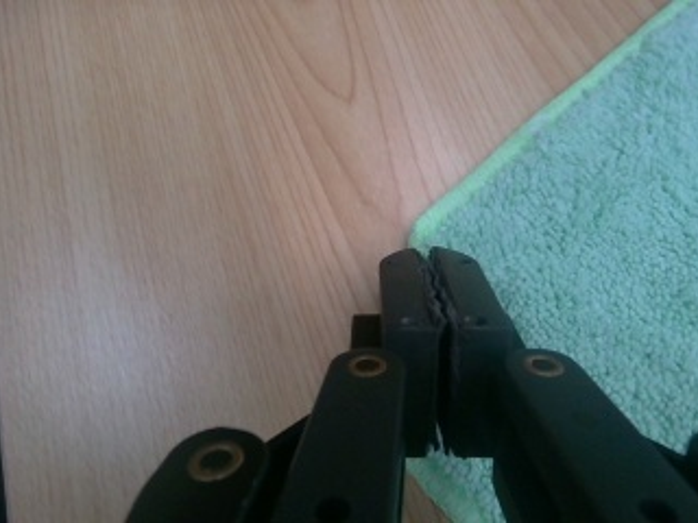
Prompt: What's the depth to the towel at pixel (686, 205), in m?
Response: ~0.119 m

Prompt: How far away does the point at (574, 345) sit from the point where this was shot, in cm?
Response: ~10.9 cm

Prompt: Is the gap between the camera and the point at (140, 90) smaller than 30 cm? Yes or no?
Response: Yes

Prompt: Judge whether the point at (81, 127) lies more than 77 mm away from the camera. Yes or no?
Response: Yes

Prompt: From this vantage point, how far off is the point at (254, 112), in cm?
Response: ~13.4 cm

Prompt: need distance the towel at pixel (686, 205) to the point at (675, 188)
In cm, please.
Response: ~0.6 cm

